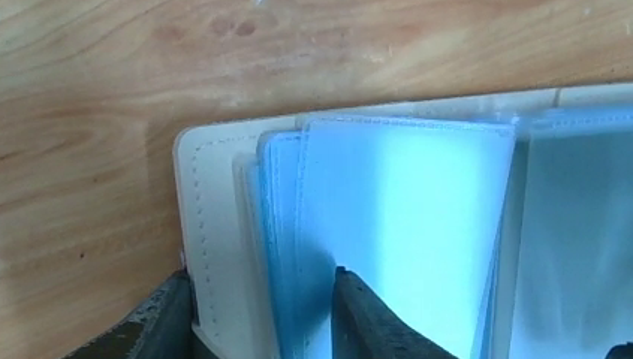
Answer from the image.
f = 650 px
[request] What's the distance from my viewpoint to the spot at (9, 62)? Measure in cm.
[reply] 12.4 centimetres.
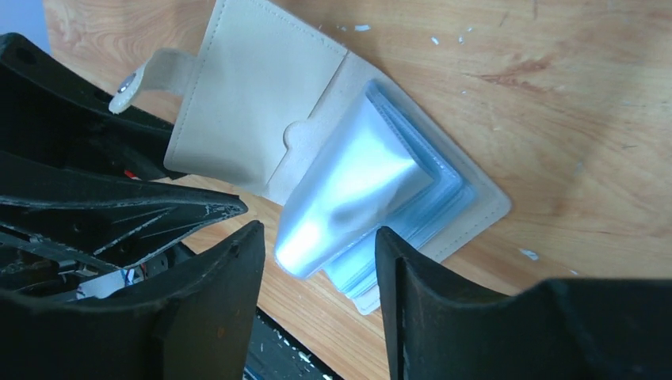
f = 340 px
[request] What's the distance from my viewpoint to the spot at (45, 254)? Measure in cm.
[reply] 16.9 centimetres.
